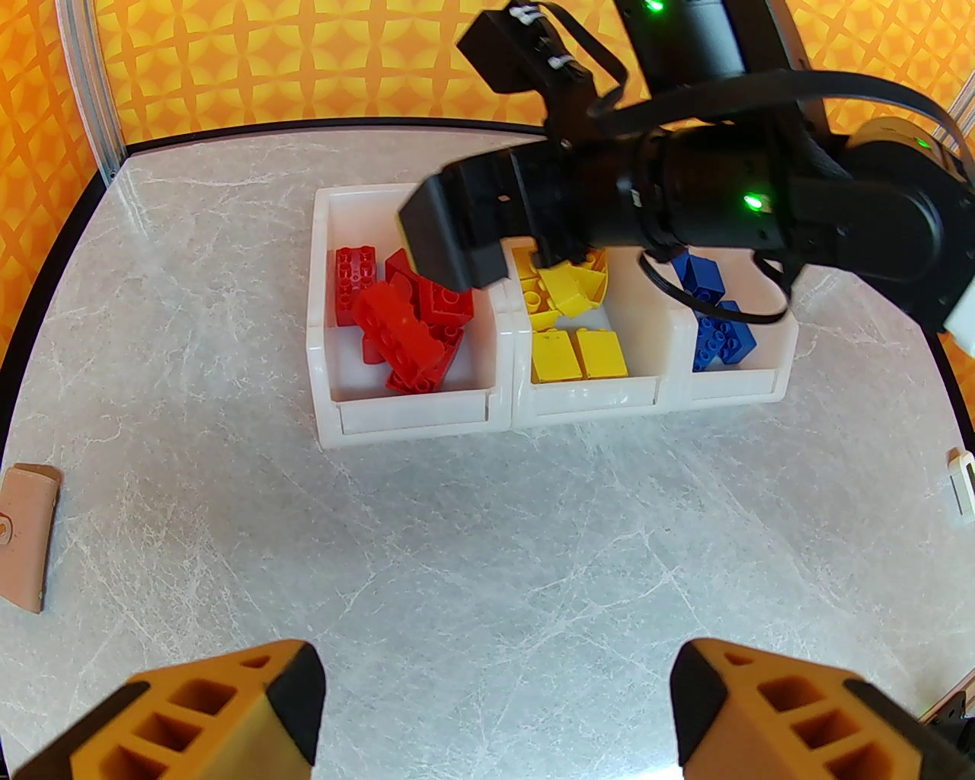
Suppose the picture is spun 180°: on which side of the blue brick @ x=702, y=277 does the red lego @ x=404, y=342 land, right or left?

Right

For an arm entering from the right edge of the camera's view, which of the red lego @ x=404, y=342 or the yellow brick @ x=597, y=347 is first in line?

The yellow brick

